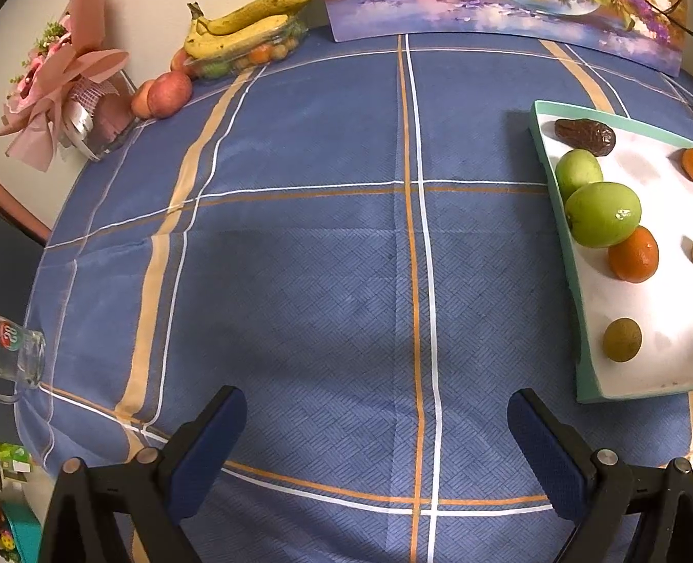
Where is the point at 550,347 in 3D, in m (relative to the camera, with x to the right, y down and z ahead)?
(0.117, 0.038, 0.152)

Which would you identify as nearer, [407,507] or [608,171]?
[407,507]

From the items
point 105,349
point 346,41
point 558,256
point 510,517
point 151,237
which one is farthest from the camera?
point 346,41

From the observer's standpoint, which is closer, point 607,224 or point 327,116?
point 607,224

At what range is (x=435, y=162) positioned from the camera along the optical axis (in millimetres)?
223

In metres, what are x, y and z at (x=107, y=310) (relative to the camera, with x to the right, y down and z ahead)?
(-0.245, 0.026, 0.251)

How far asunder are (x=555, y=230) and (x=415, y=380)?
0.455ft

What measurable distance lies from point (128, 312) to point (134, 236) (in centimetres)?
9.0

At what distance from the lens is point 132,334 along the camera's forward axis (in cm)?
23.0

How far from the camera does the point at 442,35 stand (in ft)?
1.027

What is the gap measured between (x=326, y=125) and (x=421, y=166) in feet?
0.345

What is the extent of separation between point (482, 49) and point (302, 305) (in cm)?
36.3

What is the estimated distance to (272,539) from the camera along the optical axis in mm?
140

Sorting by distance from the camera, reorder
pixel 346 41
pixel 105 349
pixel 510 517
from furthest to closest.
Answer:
pixel 346 41
pixel 105 349
pixel 510 517

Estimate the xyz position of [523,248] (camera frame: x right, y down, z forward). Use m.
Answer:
(0.114, -0.023, 0.180)

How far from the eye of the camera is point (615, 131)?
183mm

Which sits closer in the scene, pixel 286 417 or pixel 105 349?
pixel 286 417

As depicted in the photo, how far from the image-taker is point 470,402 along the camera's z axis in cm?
15.3

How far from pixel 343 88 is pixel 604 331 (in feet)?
1.052

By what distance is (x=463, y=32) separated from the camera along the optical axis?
0.311 meters

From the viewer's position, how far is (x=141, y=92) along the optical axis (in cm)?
37.0

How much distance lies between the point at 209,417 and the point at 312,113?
0.944 feet

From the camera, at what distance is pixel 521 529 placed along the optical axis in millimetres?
113
